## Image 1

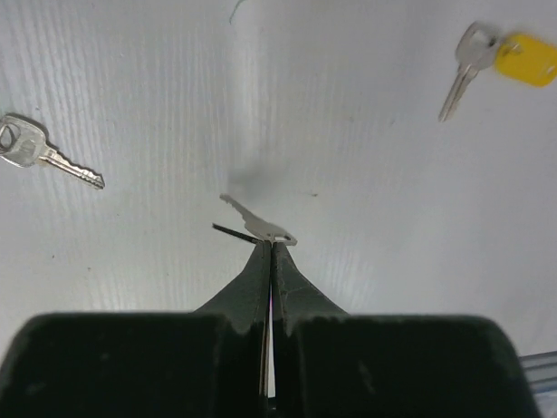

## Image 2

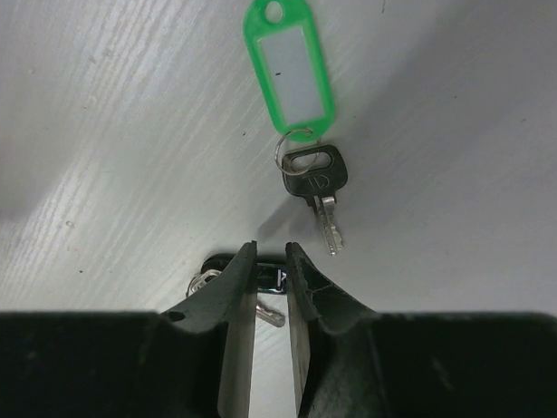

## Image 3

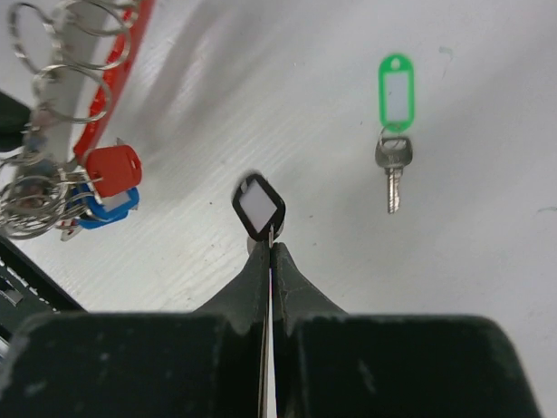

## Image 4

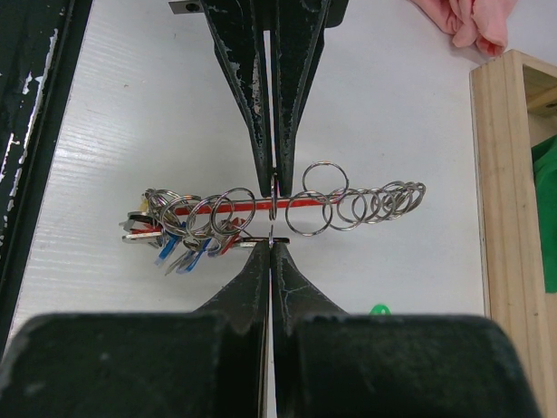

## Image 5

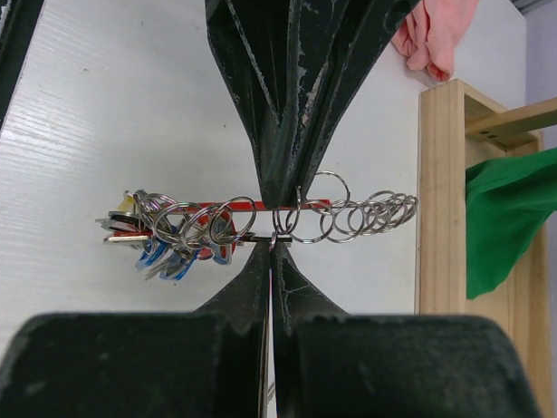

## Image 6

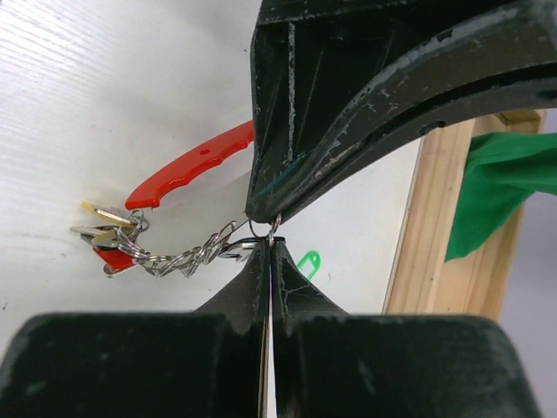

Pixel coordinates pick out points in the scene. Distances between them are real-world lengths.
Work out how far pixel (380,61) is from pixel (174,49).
18.2 centimeters.
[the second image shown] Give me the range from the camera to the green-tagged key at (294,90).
11.9 centimeters.
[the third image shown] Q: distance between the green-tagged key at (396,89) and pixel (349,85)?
3.1 centimeters.
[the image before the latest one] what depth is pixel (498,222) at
46.6 centimeters.
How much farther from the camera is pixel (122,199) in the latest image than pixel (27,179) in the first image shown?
4.8 centimeters.
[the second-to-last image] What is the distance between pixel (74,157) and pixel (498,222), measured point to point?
48.9 centimeters.
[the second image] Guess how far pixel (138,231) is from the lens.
15.8 centimeters.
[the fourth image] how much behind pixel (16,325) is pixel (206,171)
6.1 centimeters.
